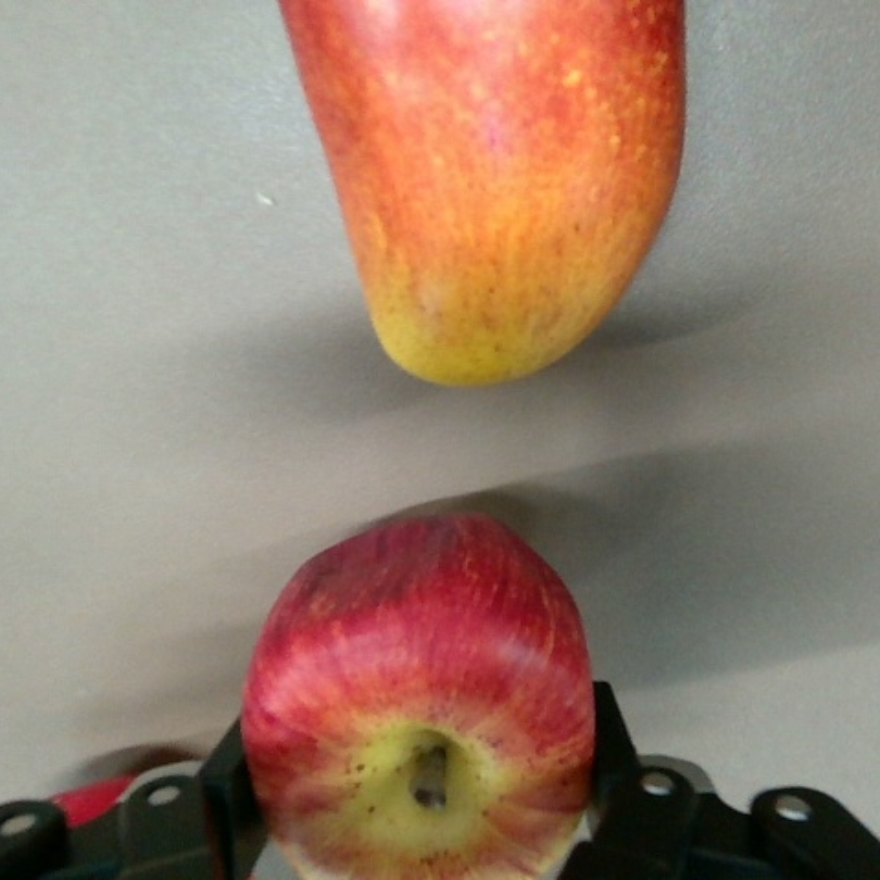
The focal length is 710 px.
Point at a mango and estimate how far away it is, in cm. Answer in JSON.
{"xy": [492, 173], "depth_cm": 10.1}
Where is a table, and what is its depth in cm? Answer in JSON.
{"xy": [879, 365], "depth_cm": 16.0}
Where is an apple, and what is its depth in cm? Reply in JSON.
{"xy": [422, 725], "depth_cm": 12.0}
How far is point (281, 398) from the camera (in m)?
0.168
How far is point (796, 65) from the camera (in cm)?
14.1
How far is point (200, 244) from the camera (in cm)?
15.7
